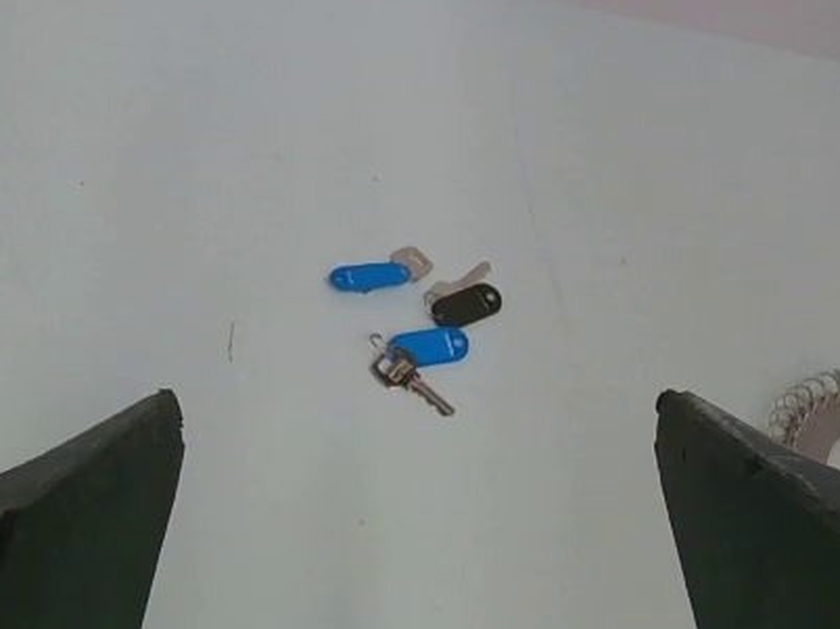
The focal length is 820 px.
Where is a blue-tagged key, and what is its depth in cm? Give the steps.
Location: (433, 345)
Endpoints: (404, 350), (466, 342)
Span in pixels = √((466 - 404)² + (350 - 342)²) = 63 px
Physical span ≈ 3.7 cm
Depth = focal length · physical span / span in pixels = 820 · 3.7 / 63 = 48.2 cm
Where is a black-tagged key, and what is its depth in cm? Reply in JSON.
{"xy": [471, 304], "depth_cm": 49.3}
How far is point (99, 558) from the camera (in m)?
0.113
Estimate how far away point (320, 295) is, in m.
0.475
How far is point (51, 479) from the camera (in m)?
0.102
